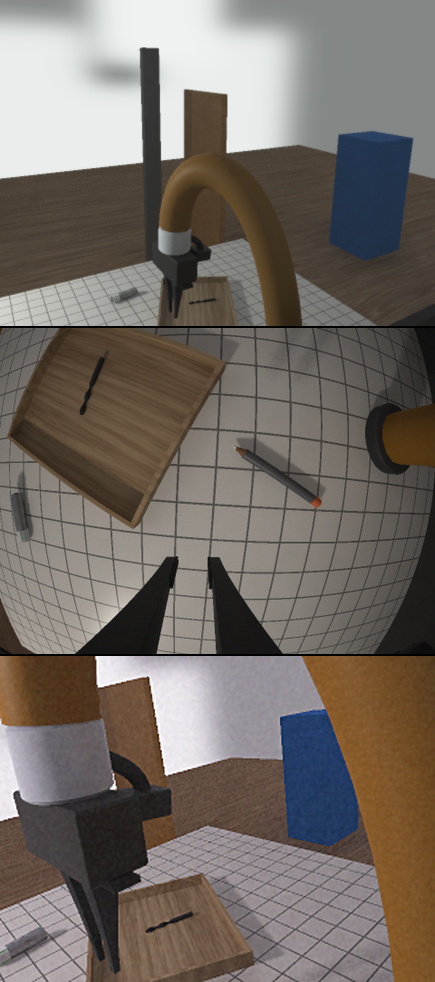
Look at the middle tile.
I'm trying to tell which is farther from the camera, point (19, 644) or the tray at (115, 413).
point (19, 644)

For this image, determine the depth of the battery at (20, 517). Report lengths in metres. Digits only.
0.198

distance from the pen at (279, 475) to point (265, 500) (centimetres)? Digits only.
3.0

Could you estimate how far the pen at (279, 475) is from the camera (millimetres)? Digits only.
205

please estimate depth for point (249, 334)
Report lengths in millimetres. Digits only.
195

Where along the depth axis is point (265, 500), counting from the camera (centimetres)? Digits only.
21.8

